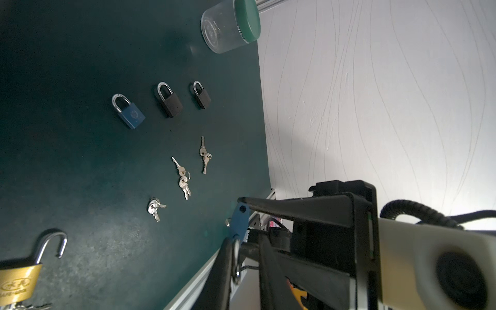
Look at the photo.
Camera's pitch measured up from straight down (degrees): 64
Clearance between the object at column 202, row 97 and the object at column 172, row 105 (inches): 2.1
